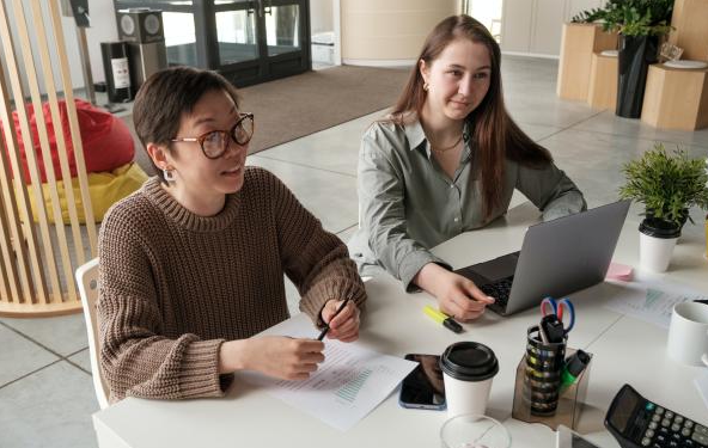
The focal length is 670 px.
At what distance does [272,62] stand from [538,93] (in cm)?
303

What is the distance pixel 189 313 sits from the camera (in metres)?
1.51

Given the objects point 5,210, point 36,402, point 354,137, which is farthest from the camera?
point 354,137

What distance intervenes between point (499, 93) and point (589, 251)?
26.0 inches

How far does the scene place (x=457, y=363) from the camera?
41.1 inches

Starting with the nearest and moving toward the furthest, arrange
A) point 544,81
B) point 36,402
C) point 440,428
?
point 440,428, point 36,402, point 544,81

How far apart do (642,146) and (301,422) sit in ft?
15.5

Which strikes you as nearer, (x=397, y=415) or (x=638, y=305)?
(x=397, y=415)

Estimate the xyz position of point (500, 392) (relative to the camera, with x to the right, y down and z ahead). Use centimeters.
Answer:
(26, 30, 117)

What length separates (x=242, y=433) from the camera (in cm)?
107

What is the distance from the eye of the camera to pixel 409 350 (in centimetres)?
131

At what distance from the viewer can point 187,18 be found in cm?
705

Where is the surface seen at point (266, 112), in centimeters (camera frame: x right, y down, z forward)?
(-82, -104, 626)

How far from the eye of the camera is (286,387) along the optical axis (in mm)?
1188

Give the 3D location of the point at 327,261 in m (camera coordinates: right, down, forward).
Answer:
(-0.06, 0.09, 1.59)

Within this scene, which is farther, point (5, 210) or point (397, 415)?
point (5, 210)

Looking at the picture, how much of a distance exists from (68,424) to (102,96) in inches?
207

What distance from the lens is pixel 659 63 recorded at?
18.7ft

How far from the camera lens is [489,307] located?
1450 millimetres

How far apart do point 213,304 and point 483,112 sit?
0.98m

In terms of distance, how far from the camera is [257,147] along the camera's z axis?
5204 millimetres

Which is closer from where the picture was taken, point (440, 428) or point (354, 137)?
point (440, 428)

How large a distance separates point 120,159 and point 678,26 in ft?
15.2
